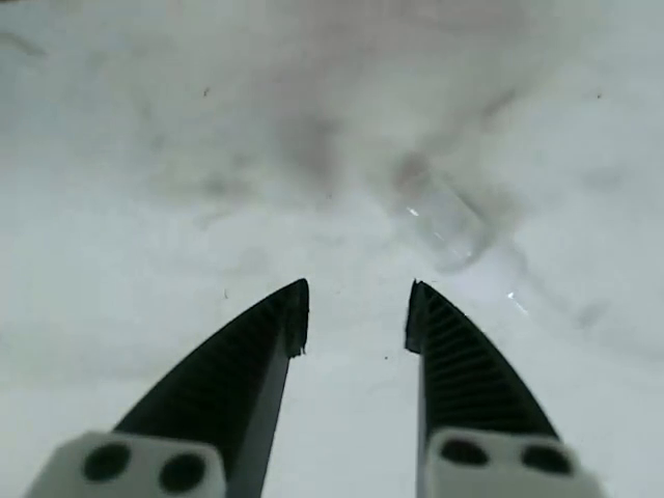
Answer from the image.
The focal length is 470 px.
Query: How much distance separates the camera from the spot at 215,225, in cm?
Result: Estimated at 15.2 centimeters.
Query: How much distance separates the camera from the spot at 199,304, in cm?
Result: Estimated at 16.4 centimeters.
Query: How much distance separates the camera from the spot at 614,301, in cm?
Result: Estimated at 16.6 centimeters.
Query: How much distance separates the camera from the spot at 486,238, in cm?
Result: Estimated at 15.6 centimeters.
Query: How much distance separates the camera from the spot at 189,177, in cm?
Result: Estimated at 14.6 centimeters.
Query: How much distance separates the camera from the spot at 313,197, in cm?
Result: Estimated at 15.0 centimeters.
